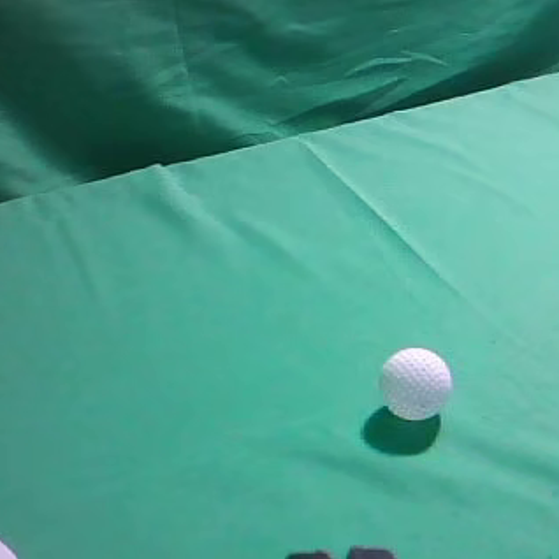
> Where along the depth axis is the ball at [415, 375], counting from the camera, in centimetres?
Somewhere near 46.1 cm.
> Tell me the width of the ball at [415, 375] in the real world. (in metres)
About 0.038 m.
